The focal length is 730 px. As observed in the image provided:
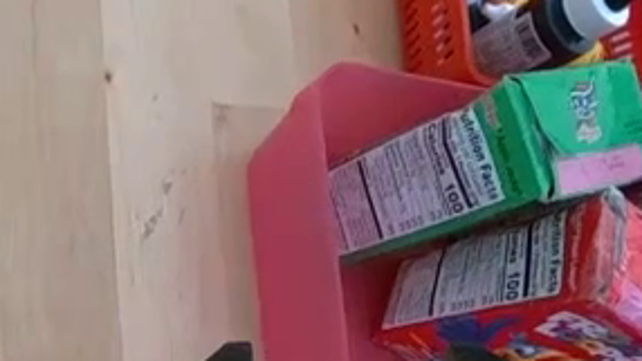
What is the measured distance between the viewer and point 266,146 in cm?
30.0

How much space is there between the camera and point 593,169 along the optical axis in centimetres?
25.4

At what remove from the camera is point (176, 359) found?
272 mm

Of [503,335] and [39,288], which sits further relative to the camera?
[503,335]

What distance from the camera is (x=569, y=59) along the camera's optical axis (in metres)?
0.34

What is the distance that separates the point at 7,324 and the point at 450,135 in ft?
0.54

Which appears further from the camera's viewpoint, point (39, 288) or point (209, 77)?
point (209, 77)

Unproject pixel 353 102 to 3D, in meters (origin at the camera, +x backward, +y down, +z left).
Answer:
(-0.291, -0.030, -0.012)

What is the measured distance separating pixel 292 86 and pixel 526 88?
131 millimetres

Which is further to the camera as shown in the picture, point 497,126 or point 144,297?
point 144,297

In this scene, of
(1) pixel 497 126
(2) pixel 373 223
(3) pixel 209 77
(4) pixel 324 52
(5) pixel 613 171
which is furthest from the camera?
(4) pixel 324 52

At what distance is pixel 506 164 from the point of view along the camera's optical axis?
239 mm

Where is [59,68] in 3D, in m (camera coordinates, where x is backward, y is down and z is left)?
(-0.280, -0.043, 0.101)

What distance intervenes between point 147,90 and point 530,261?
16.3 cm

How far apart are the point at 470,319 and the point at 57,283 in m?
0.15

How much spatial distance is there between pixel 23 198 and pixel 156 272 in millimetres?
56

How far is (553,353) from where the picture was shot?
0.910 feet

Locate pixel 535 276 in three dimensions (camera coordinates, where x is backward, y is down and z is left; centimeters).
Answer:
(-25.4, 3.4, -7.3)

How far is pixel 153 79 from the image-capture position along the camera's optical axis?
0.30 meters

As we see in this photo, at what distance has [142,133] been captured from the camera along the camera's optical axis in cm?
29.2

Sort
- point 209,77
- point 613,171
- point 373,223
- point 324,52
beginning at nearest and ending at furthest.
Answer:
point 613,171 → point 373,223 → point 209,77 → point 324,52

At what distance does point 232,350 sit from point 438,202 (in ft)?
0.56

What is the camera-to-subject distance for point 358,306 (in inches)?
12.83
